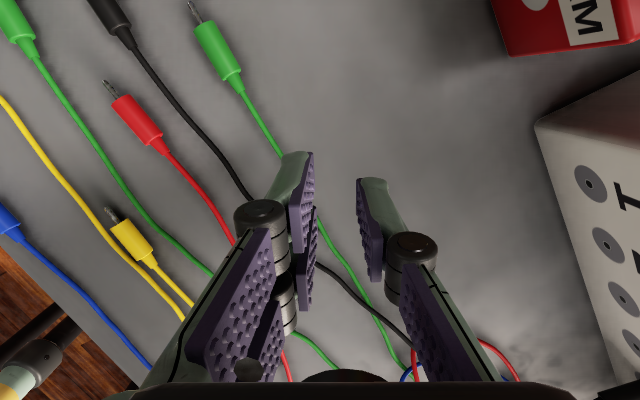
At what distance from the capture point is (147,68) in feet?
0.606

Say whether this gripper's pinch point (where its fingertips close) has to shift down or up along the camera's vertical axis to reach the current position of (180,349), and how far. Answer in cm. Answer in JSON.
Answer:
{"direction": "down", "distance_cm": 1.9}

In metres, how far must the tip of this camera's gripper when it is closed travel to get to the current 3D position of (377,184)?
0.021

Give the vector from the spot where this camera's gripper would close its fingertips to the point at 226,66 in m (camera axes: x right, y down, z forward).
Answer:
(-0.058, -0.080, 0.046)

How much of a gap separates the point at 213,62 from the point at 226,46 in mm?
11

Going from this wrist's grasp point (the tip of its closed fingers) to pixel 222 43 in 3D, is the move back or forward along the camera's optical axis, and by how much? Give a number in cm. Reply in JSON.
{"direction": "forward", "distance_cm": 4.4}

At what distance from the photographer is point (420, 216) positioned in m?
0.219

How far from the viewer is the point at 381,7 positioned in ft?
0.580

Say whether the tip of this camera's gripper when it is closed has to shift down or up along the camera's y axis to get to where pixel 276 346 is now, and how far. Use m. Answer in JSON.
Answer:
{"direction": "down", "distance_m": 0.036}

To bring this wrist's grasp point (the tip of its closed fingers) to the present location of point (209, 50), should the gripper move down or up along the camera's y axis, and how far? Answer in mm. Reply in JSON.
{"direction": "up", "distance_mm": 87}

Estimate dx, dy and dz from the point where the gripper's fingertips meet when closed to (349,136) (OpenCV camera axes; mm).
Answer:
(12, -46, 69)

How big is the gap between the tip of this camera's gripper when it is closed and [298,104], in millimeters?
92

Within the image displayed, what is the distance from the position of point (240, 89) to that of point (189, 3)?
0.049 m

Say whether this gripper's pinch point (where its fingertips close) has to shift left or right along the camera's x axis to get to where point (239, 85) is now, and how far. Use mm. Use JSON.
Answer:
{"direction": "left", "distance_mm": 52}

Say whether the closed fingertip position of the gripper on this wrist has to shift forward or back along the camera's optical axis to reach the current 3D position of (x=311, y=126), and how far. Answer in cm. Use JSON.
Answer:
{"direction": "forward", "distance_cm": 6.8}

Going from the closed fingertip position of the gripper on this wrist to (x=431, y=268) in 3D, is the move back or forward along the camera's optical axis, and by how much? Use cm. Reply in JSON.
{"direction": "back", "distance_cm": 3.9}

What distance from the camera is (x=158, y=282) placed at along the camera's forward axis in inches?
9.62

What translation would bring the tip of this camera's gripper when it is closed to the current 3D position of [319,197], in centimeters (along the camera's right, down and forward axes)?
(-0.7, -0.8, 8.4)

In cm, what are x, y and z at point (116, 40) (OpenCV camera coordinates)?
(-11.7, -9.2, 18.7)
